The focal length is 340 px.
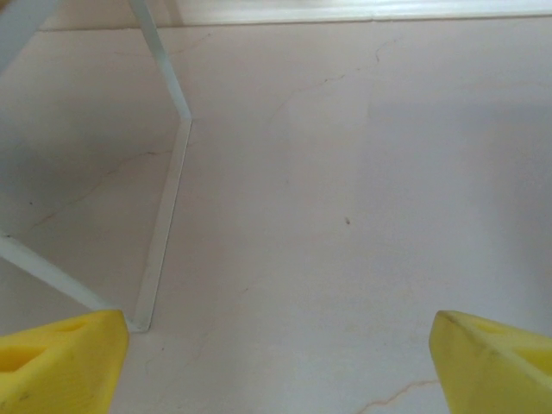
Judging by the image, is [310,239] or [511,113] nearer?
[310,239]

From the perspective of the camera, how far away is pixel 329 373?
19.0 cm

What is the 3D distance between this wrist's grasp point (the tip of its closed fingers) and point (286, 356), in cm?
11.6

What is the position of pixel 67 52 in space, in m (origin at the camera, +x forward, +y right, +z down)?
(0.436, -0.269, -0.201)

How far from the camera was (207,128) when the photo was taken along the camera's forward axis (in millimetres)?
321

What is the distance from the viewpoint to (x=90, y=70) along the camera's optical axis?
1.329ft

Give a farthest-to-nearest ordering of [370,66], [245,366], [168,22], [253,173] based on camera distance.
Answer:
1. [168,22]
2. [370,66]
3. [253,173]
4. [245,366]

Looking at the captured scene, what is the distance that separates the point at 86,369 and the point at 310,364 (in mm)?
144

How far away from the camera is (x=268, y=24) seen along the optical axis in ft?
1.41

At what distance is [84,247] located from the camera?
255mm

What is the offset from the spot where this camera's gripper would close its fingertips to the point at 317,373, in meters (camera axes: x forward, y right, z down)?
(0.097, 0.023, 0.060)

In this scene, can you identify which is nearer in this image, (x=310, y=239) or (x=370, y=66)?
(x=310, y=239)

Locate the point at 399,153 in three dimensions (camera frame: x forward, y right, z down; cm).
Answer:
(28.1, 10.4, -4.5)

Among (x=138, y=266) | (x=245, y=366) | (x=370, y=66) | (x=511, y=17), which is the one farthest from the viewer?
(x=511, y=17)

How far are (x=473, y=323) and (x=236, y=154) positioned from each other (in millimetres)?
242

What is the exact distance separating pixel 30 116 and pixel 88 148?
0.337ft

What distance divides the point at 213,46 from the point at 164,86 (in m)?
0.09

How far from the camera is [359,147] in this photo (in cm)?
28.9

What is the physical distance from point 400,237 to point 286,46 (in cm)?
27.2

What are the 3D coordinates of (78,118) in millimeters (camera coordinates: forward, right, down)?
(351, -205, -92)

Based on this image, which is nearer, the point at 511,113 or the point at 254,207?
the point at 254,207

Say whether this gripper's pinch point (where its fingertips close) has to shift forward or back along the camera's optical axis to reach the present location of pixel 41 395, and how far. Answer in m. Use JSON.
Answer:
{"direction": "back", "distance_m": 0.032}

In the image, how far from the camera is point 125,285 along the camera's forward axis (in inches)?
9.20

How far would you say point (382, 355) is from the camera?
0.19m

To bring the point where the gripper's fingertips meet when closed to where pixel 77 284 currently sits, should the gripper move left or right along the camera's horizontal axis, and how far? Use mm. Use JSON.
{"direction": "left", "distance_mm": 90}

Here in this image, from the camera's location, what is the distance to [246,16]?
0.43 metres

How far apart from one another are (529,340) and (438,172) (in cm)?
21.4
